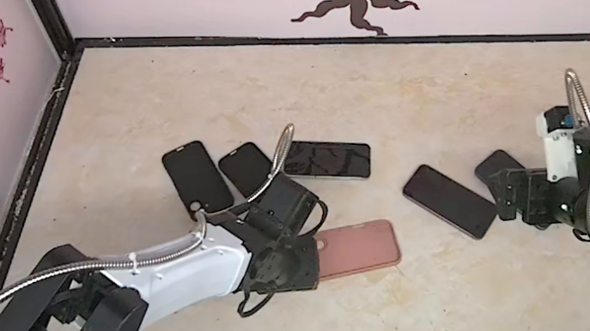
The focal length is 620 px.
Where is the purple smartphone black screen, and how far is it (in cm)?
(454, 201), 100.6 cm
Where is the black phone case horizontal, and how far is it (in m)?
(359, 159), 1.060 m
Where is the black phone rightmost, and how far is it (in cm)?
(497, 162), 105.3 cm
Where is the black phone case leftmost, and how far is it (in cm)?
(201, 189), 101.9 cm
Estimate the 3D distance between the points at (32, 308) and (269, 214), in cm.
30.8
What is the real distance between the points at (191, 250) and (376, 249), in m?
0.436
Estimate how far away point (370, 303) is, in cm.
90.1
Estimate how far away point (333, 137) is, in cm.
108.6
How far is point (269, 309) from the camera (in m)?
0.897
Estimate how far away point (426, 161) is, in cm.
105.1
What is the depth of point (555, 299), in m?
0.912
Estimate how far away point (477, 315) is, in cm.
89.0
